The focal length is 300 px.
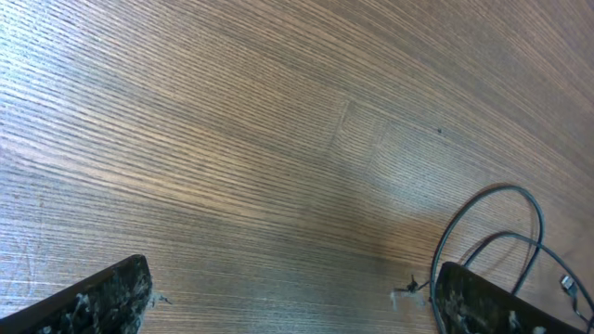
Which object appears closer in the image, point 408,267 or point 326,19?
point 326,19

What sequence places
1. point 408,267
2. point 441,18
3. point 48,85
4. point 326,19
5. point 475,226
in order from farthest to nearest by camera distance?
point 475,226 > point 408,267 > point 441,18 > point 326,19 > point 48,85

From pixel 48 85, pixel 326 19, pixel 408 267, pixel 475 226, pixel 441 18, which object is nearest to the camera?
pixel 48 85

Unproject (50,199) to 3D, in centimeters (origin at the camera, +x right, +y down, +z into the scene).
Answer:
(-12.3, 1.6, 14.9)

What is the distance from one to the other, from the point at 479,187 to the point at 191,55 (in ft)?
0.870

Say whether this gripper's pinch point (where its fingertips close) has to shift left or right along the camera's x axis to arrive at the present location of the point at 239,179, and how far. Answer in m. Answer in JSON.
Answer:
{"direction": "left", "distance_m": 0.035}

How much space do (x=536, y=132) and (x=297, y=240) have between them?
10.52 inches

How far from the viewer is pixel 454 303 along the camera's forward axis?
0.085 meters

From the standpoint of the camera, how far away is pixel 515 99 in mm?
274

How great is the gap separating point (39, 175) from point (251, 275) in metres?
0.129

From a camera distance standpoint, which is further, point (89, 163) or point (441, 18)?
point (441, 18)

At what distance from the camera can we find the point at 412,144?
0.772ft

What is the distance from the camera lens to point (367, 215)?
0.756 feet

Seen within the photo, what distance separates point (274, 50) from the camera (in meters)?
0.179

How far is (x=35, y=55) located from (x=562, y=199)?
1.559ft

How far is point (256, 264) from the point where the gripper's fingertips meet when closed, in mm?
113

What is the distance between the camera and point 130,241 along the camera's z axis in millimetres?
167

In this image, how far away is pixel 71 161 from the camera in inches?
5.89

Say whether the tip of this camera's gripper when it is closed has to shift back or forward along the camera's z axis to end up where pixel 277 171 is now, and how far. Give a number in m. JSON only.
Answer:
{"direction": "forward", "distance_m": 0.099}

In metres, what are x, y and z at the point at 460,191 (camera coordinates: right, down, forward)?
(0.146, 0.021, 0.268)

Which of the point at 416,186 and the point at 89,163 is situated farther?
the point at 416,186

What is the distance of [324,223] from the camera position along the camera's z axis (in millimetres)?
216

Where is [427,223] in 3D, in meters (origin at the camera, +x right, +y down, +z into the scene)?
(0.112, 0.048, 0.258)

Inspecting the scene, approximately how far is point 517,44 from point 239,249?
11.35 inches

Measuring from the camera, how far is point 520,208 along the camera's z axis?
309mm

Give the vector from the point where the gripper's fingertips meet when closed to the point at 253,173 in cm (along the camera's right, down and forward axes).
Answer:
(-2.6, -3.0, 9.3)

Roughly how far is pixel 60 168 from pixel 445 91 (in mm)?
259
